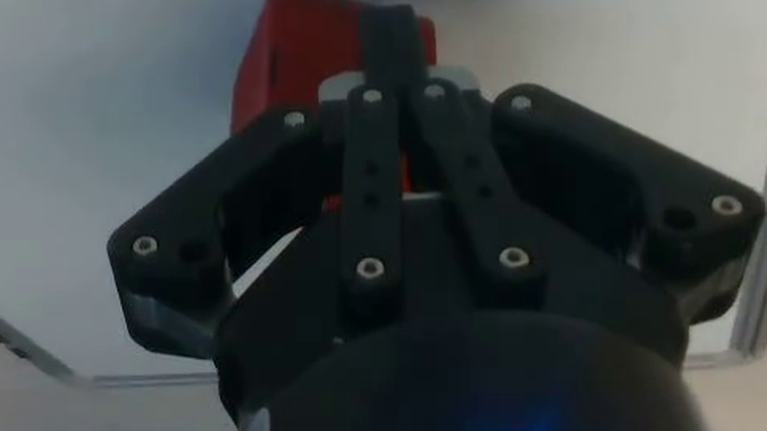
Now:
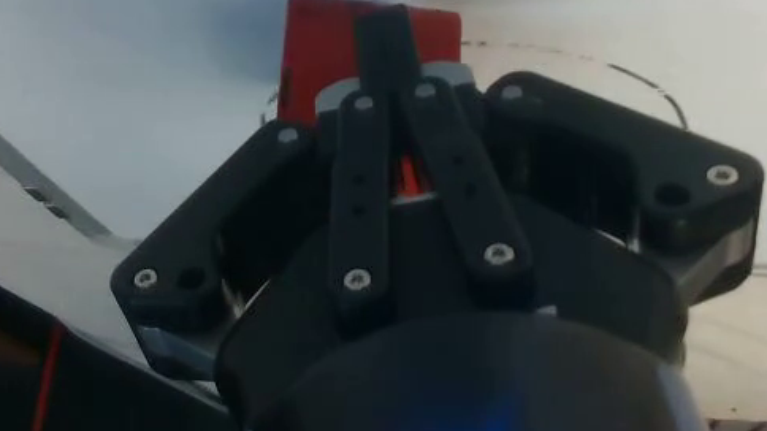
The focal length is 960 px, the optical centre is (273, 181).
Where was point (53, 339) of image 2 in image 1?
out of view
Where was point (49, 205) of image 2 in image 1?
[11, 346]
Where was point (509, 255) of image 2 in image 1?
moved
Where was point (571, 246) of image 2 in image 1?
moved
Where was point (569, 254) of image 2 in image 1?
moved
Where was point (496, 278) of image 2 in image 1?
moved
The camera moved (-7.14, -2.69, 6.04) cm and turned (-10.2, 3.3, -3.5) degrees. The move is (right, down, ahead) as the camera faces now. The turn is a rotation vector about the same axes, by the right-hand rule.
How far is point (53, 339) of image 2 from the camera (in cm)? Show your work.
Same point in image 1: out of view, so can't triangulate
Estimated depth ≈ 119.2 cm
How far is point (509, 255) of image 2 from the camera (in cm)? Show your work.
Same point in image 1: it moved, so can't triangulate
Estimated depth ≈ 13.2 cm
